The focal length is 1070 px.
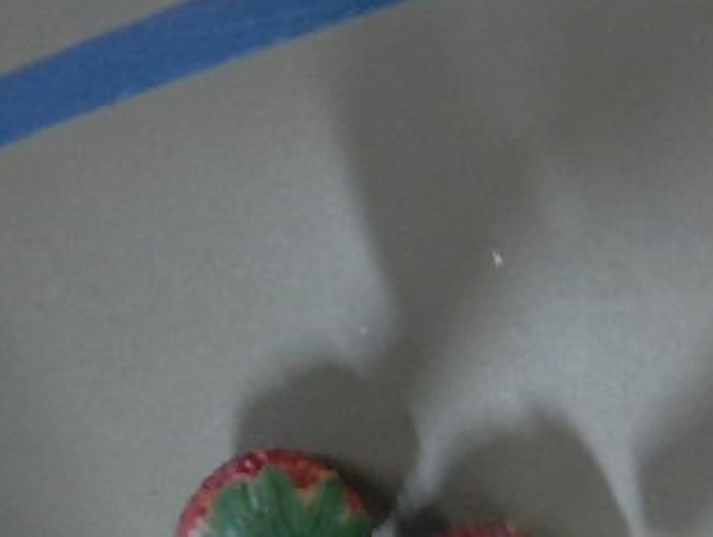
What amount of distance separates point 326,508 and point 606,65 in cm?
7.7

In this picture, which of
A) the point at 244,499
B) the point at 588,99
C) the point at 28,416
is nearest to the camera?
the point at 588,99

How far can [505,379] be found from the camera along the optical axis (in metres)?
0.161

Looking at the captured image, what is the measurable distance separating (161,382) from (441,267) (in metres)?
0.055

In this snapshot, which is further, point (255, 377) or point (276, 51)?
point (255, 377)

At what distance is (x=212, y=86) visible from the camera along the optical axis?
157 millimetres

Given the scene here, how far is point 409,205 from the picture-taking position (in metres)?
0.155

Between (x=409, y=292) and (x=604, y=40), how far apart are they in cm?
4.6

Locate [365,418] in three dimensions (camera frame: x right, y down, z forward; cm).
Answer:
(0.1, 2.4, 17.1)

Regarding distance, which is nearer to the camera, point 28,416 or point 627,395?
point 627,395

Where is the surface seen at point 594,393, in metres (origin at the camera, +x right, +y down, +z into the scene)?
(0.035, 0.019, 0.158)

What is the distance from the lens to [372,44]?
0.485ft

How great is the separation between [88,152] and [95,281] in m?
0.022

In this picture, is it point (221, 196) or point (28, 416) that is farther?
point (28, 416)

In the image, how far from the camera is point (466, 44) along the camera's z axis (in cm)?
14.4

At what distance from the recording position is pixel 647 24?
0.136 m

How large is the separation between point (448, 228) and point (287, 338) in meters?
0.033

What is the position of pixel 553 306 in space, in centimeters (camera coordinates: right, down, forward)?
(2.8, 0.5, 15.4)

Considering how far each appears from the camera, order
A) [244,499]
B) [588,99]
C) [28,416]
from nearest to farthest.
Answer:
[588,99] → [244,499] → [28,416]

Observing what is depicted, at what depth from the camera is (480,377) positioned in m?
0.162

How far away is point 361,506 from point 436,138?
6.1 centimetres

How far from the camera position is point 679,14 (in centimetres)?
13.4

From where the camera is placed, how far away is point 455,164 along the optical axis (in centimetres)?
15.1
